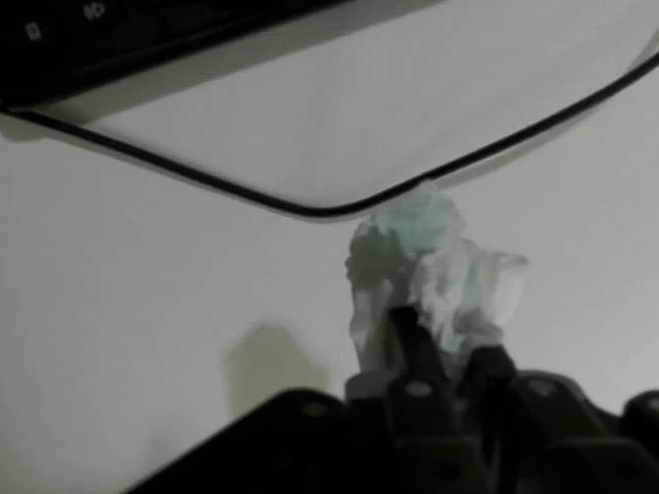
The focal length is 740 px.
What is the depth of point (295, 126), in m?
0.256
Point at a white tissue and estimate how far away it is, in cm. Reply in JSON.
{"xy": [419, 267], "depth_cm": 15.6}
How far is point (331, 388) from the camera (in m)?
0.303
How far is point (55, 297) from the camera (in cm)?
28.2
